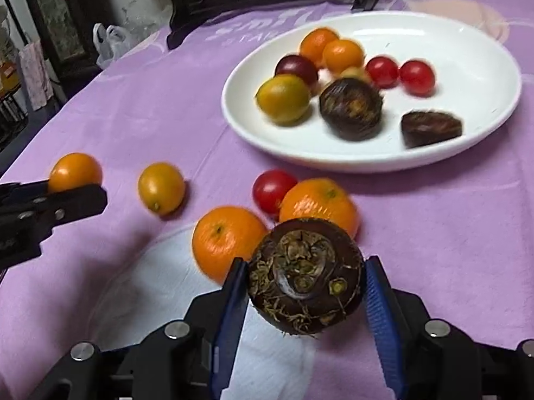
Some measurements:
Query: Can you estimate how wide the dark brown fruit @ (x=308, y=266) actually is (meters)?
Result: Maybe 0.038 meters.
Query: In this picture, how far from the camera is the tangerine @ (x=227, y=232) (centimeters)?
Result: About 16.8 centimeters.
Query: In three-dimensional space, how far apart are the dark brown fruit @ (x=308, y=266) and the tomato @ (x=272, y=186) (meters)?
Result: About 0.096 meters, straight-line.
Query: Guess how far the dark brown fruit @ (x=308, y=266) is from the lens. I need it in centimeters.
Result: Roughly 10.7 centimeters.
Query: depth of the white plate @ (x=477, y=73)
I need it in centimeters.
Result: Looks like 26.0 centimeters.
